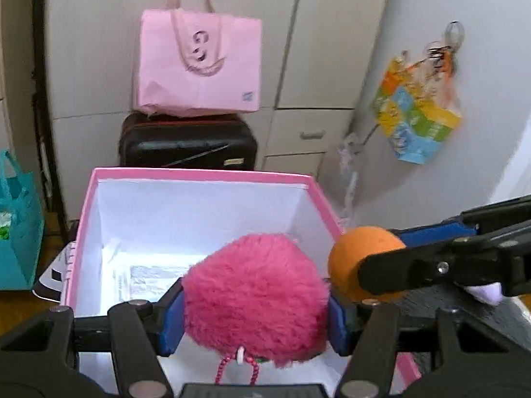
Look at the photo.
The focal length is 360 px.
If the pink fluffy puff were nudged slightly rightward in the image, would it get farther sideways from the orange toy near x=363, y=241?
no
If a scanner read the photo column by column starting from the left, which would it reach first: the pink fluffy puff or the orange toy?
the pink fluffy puff
